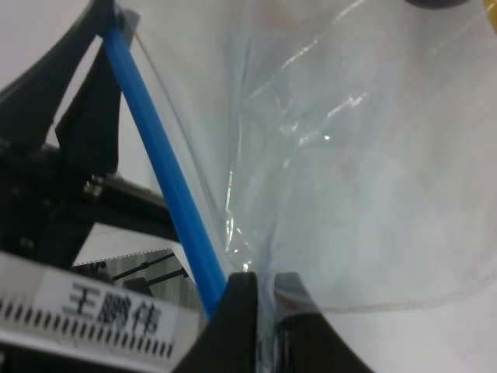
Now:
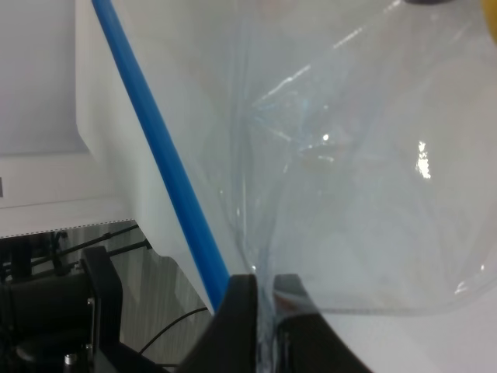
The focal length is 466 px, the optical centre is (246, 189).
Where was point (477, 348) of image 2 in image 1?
on the gripper
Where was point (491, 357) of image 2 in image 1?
on the gripper
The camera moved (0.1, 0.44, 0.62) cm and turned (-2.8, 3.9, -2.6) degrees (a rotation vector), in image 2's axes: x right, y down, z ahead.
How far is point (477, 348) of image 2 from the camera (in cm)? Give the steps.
In image 1: it moves with the camera, so can't triangulate
Depth ≈ 9.4 cm
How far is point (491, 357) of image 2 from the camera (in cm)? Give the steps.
In image 1: it moves with the camera, so can't triangulate
Depth ≈ 9.0 cm
